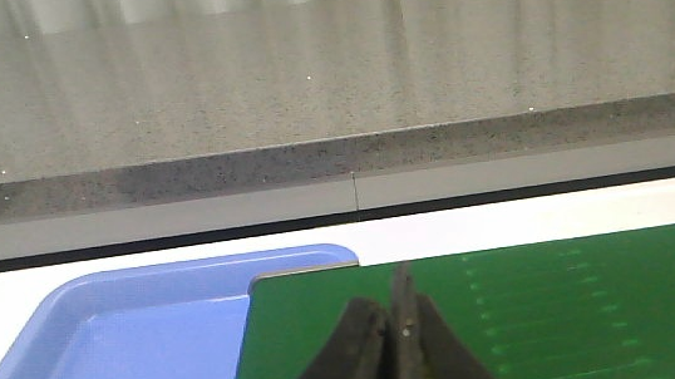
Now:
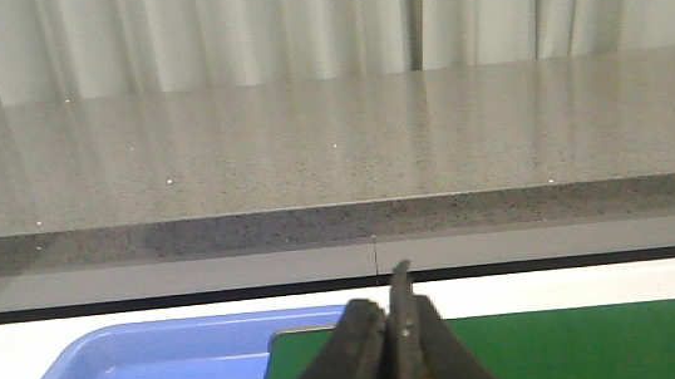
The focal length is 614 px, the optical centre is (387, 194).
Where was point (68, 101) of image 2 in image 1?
[26, 37]
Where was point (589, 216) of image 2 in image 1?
[570, 143]
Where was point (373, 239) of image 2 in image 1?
[352, 175]
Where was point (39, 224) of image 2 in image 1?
[4, 172]
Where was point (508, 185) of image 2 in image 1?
[488, 114]
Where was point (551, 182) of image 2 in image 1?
[531, 110]
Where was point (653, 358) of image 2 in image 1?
[633, 288]
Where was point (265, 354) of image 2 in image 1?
[245, 297]
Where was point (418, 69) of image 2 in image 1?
out of view
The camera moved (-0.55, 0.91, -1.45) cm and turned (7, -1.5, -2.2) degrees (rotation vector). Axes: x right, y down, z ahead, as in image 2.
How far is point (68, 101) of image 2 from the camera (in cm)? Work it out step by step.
In image 1: (26, 37)
Lens distortion: small
With the camera's turn undone = (26, 37) rotated by (-7, 1.5, 2.2) degrees = (60, 104)
Shift in x = 60 - 68 = -8 px, too small to triangulate
Depth ≈ 115.9 cm
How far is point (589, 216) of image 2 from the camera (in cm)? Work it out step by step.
In image 1: (570, 143)
Lens distortion: small
With the camera's turn undone = (570, 143) rotated by (-7, 1.5, 2.2) degrees = (588, 225)
Shift in y = 225 - 216 = 9 px, too small to triangulate
Depth ≈ 61.5 cm
